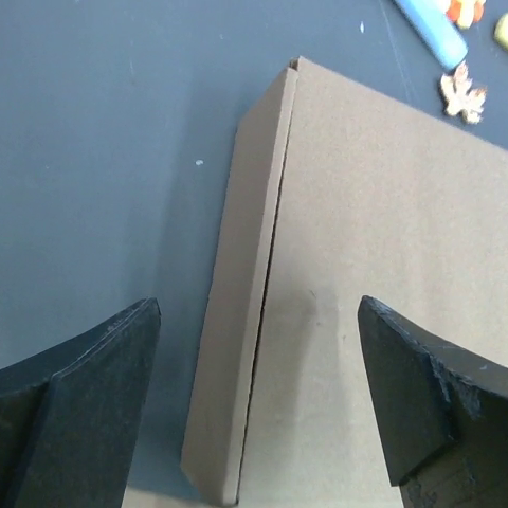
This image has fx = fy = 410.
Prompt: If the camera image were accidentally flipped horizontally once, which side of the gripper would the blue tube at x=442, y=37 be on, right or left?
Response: left

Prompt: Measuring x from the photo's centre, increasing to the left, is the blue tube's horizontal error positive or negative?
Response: negative

